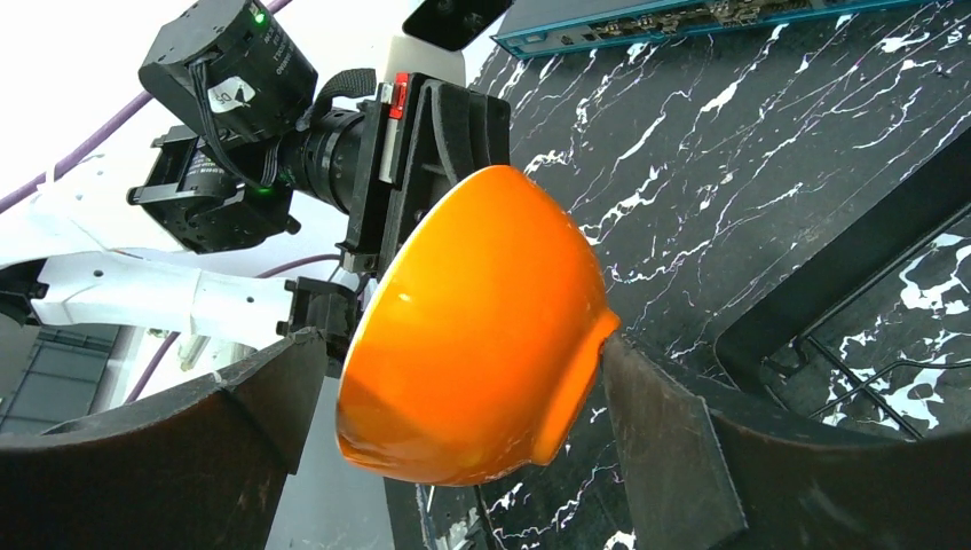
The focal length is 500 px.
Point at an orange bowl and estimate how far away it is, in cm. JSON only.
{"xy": [487, 325], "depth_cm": 12.9}
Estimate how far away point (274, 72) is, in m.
0.24
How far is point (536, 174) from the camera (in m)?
0.50
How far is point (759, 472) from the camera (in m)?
0.06
